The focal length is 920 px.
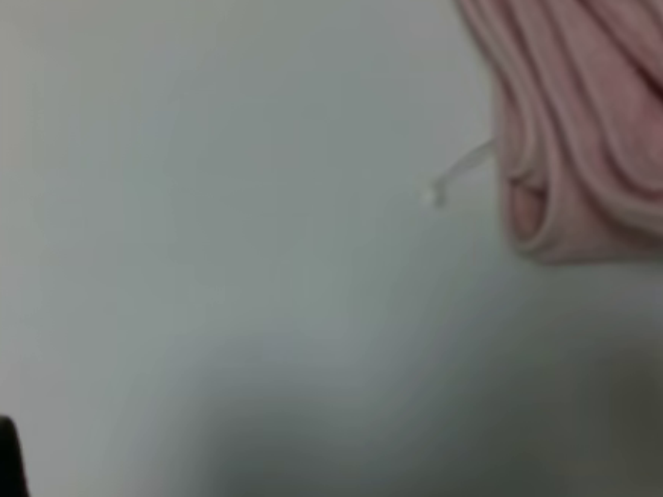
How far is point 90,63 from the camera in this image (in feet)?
0.81

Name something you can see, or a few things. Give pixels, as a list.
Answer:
- short white thread (459, 172)

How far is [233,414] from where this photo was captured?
25.0 cm

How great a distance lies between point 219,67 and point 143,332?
0.07 meters

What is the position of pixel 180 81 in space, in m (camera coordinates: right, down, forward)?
(-0.041, -0.046, 0.253)

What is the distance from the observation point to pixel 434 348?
0.27 m

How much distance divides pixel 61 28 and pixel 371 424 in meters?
0.14

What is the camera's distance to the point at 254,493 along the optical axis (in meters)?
0.25

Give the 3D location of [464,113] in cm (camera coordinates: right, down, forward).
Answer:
(4.0, -4.0, 27.4)

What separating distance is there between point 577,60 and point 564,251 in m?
0.06

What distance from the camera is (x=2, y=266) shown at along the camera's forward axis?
236 millimetres

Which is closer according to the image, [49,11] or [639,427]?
[49,11]

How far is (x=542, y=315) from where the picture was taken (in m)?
0.28

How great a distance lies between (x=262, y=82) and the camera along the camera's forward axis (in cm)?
25.9

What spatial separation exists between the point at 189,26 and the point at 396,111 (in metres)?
0.06

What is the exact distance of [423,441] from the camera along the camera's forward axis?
26.4 centimetres

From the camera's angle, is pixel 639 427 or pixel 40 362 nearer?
pixel 40 362
